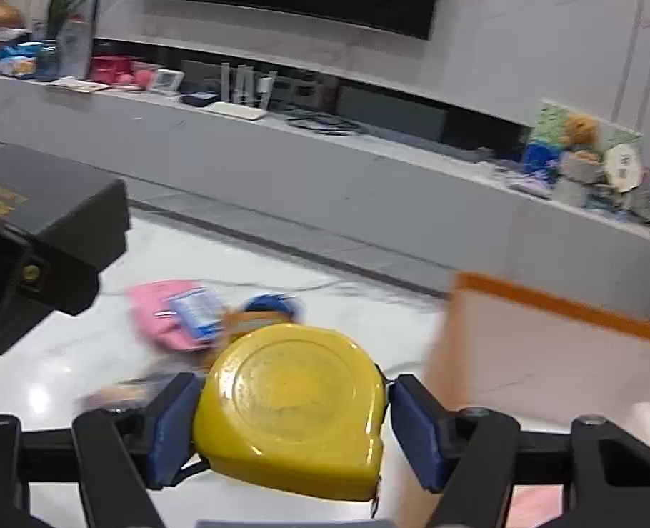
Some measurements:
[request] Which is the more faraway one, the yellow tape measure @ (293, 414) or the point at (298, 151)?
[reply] The point at (298, 151)
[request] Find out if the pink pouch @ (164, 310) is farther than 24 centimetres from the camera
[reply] Yes
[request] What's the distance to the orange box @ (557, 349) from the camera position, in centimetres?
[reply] 38.6 centimetres
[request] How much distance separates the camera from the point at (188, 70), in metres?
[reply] 1.960 metres
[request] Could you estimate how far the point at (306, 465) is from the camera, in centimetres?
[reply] 10.9 centimetres
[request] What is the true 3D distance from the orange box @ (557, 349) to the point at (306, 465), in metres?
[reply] 0.334 metres
